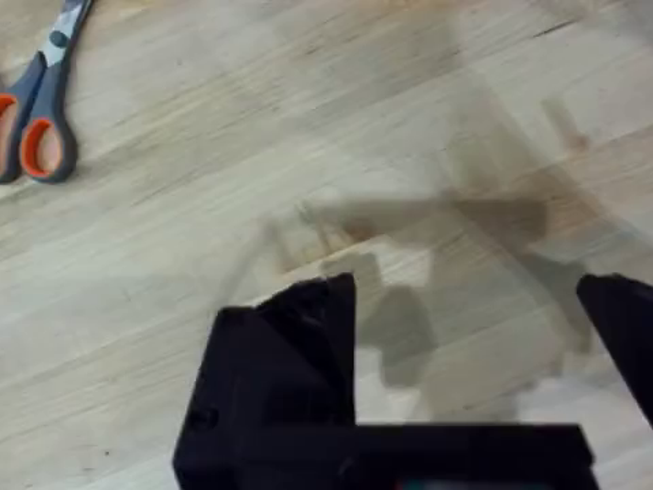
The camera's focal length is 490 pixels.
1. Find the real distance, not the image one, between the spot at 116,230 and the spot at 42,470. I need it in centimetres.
19.2
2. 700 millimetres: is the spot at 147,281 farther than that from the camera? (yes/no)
no
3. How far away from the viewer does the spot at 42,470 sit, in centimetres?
39.0
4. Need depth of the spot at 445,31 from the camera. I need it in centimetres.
36.0
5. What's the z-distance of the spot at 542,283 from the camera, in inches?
13.6
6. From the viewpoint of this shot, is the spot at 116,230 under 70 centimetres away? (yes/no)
yes
